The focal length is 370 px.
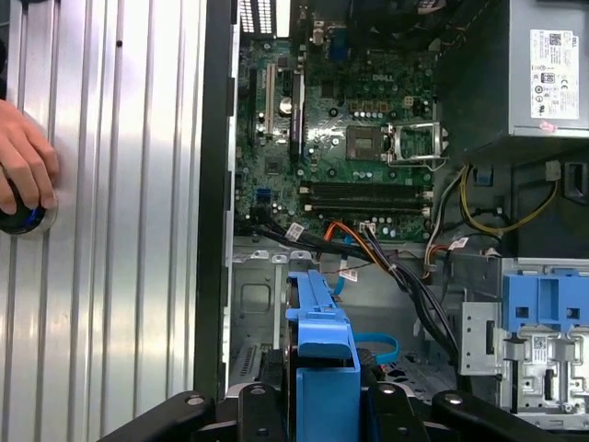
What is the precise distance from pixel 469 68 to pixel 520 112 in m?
0.097

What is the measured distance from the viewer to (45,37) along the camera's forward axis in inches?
18.20

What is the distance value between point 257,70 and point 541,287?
1.244 ft

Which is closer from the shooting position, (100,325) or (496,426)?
(496,426)

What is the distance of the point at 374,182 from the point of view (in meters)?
0.448

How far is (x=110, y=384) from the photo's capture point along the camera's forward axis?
449 millimetres

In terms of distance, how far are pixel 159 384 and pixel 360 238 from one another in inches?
12.03

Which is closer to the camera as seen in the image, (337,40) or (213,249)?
(213,249)

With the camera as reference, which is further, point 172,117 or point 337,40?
point 172,117

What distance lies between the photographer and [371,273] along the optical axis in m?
0.466

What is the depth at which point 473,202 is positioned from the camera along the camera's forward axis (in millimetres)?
462

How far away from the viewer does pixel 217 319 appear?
284 millimetres

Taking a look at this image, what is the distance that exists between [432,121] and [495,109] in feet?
0.335

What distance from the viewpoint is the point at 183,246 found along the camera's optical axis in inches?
17.97

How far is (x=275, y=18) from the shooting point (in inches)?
16.08

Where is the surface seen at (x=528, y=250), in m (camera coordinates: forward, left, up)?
(0.426, -0.278, -0.028)

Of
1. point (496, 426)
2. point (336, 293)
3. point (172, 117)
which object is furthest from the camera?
point (172, 117)

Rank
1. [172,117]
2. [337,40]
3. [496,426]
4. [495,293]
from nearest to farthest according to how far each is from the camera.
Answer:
[496,426] → [495,293] → [337,40] → [172,117]

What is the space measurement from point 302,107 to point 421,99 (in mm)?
171

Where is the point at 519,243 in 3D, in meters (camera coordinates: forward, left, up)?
(0.439, -0.275, -0.021)

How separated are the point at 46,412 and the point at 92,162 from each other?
0.315 metres

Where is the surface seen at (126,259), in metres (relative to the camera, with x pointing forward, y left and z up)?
(0.456, 0.209, -0.041)

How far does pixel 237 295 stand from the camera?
0.454 m
